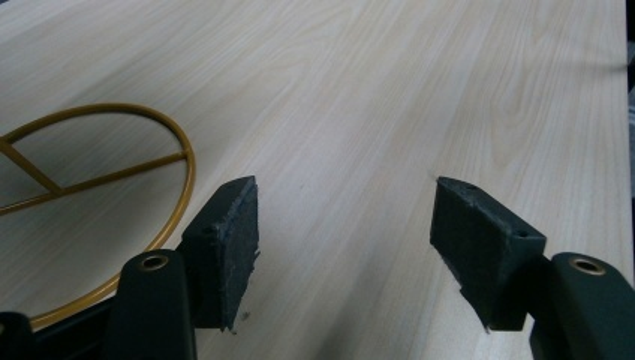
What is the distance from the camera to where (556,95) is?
0.768ft

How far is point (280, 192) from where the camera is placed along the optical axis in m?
0.192

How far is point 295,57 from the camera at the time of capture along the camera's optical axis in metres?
0.274

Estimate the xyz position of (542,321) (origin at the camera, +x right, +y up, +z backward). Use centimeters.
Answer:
(4.6, -2.9, -6.5)

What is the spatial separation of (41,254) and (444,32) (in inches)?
13.21

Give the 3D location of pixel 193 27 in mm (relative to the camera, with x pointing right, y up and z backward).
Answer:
(-117, 146, -310)

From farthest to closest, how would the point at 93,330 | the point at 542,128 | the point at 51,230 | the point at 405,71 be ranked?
the point at 405,71
the point at 542,128
the point at 51,230
the point at 93,330

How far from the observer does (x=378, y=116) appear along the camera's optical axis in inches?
8.97

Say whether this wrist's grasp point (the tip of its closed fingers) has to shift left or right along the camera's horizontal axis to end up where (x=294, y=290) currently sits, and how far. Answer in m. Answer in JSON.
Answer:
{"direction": "left", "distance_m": 0.021}

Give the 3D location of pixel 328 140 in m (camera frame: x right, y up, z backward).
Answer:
(0.008, 0.026, -0.216)

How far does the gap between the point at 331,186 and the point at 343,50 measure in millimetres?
143

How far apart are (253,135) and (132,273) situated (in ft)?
0.541

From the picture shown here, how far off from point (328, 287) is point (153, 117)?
0.174 meters

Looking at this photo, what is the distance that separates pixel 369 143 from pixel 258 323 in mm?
126

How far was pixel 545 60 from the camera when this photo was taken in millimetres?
259

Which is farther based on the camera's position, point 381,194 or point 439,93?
point 439,93

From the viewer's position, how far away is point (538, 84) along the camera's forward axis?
0.242m

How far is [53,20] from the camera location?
0.330 metres

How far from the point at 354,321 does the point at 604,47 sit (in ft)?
1.005

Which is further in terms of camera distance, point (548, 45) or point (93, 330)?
point (548, 45)

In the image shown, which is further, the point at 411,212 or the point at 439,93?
the point at 439,93

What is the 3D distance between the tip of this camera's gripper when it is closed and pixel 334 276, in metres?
0.063

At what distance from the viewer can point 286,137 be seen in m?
0.219

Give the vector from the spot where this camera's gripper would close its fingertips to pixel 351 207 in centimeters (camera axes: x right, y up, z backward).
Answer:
(0.9, -0.9, -7.2)

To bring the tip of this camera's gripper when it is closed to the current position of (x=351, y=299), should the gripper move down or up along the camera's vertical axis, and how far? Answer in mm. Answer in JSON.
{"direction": "down", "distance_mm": 50}

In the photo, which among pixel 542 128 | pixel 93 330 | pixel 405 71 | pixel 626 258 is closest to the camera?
pixel 93 330

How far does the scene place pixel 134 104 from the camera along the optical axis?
24.6 centimetres
